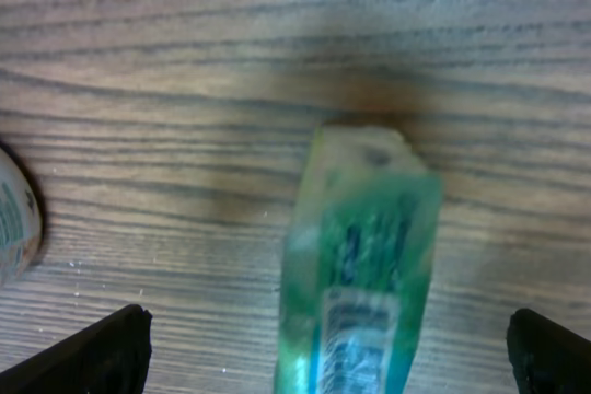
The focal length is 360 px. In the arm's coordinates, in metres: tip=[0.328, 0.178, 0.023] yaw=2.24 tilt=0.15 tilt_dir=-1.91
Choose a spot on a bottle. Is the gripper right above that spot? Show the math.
Bottle: at (16, 220)
Spot straight below the gripper: (337, 325)
Offset right in the picture ≈ -0.111 m
Offset up in the picture ≈ 0.018 m
Picture right, in the arm's axes = (cos(yaw), sin(yaw)) = (cos(2.24), sin(2.24)) = (-0.620, 0.784)
Picture up, in the arm's axes = (-sin(yaw), cos(yaw)) = (-0.784, -0.620)
Move = offset right * picture right + offset up * picture up = -0.111 * (-0.620, 0.784) + 0.018 * (-0.784, -0.620) = (0.055, -0.098) m
Target = tip + move = (0.328, 0.178) + (0.055, -0.098) = (0.383, 0.080) m
Length of the move = sqrt(0.055^2 + (-0.098)^2) = 0.112 m
Lined up (within 0.02 m)? 0.112 >= 0.02, so no
